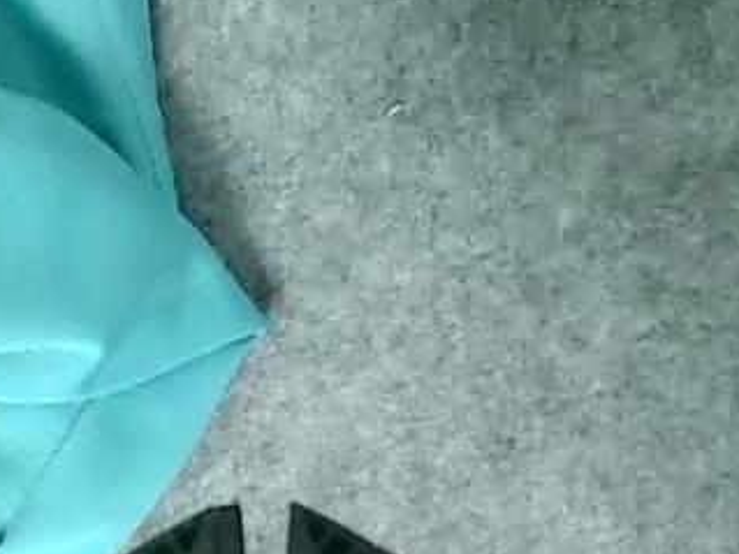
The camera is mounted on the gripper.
What's the distance from my viewpoint to the point at column 480, row 56? Answer in cm.
The camera is 23.4 cm from the point at column 480, row 56.
Seen from the camera, which is farther off, the point at column 86, row 548 or the point at column 494, row 381?
the point at column 494, row 381
Quick sanity check: the point at column 249, row 385 more than 35 cm out from the camera? Reply YES or NO.
NO.
Report the depth value at the point at column 545, row 223. Answer in cm.
Depth: 23.7 cm.
At what distance from the camera does the point at column 283, row 244 appear? Answer in cm.
It's about 23.9 cm away.
